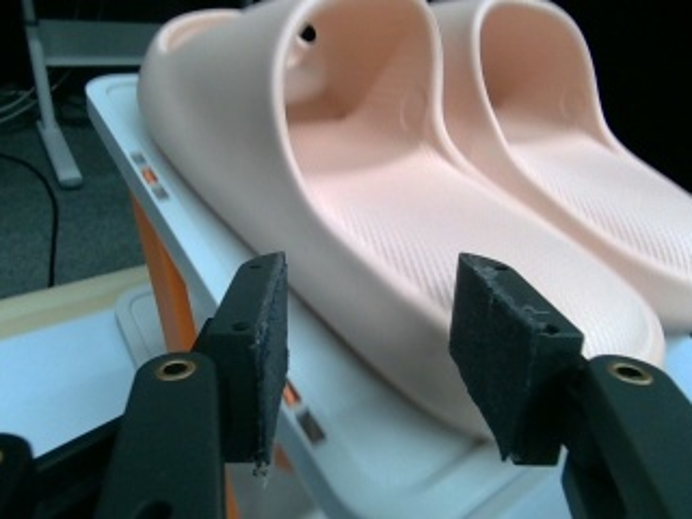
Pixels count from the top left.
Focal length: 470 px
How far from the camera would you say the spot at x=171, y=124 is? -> 179 millimeters.
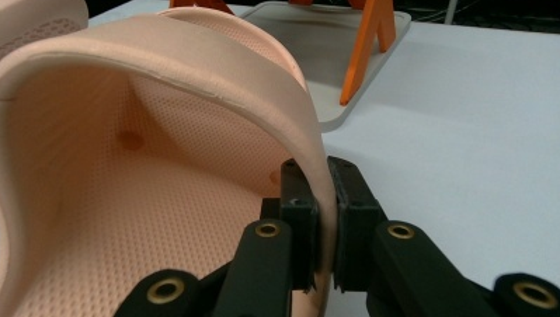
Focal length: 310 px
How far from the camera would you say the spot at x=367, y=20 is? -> 251 millimeters.
